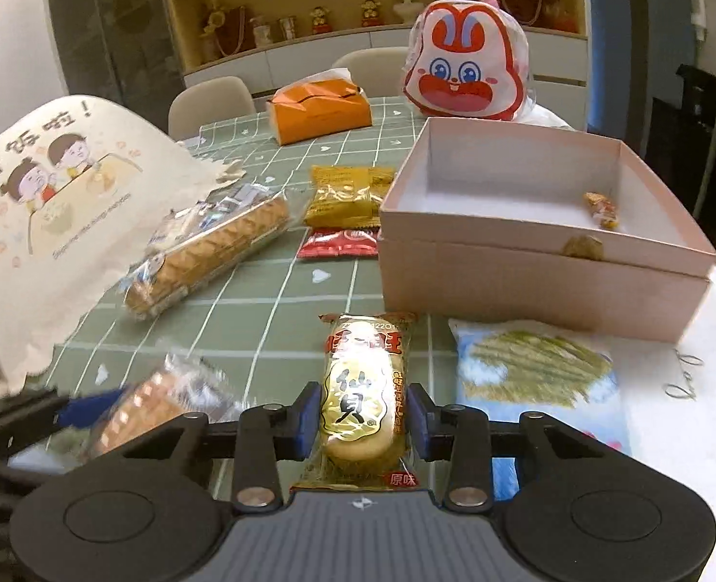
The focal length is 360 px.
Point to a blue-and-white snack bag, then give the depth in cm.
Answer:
[537,366], 15.2 cm

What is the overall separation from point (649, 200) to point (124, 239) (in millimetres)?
499

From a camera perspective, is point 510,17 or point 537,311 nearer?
point 537,311

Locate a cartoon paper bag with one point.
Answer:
(44,211)

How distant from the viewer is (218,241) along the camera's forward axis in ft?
0.863

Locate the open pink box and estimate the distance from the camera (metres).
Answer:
[528,274], 0.172 metres

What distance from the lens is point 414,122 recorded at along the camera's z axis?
1.754 ft

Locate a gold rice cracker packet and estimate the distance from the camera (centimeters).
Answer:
(363, 405), 11.6 centimeters

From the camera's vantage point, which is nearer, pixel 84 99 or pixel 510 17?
pixel 84 99

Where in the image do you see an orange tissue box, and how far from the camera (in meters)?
[320, 110], 0.506 meters

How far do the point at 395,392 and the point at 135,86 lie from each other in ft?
6.415

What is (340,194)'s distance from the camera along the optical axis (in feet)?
0.957

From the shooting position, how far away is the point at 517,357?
0.519ft

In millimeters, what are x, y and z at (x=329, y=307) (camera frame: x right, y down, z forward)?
(-18, 10, 231)

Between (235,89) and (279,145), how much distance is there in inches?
36.52

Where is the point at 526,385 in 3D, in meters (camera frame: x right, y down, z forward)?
(0.076, 0.042, 0.146)

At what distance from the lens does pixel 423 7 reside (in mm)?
1138

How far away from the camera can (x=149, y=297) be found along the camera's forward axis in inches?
9.11

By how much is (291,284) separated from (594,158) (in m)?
0.301

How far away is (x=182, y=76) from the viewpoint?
1.270m

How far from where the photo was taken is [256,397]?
185mm
